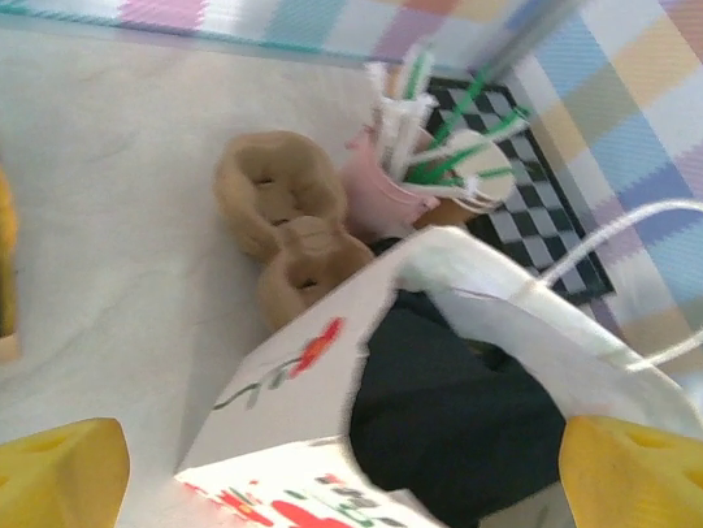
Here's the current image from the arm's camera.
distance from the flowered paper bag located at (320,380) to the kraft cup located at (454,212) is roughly 376 millimeters
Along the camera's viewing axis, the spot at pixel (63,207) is 424 millimeters out.
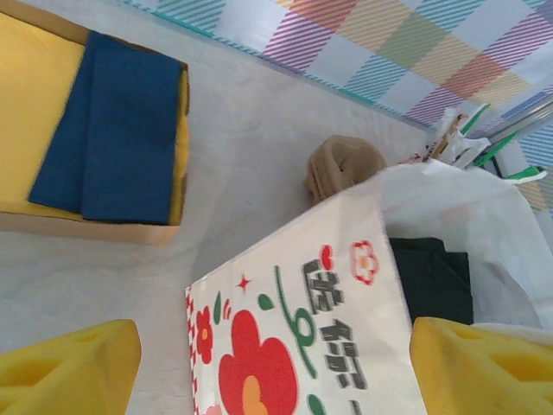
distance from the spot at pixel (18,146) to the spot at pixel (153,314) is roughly 192 millimeters
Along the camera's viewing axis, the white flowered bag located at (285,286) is 171 millimeters out.
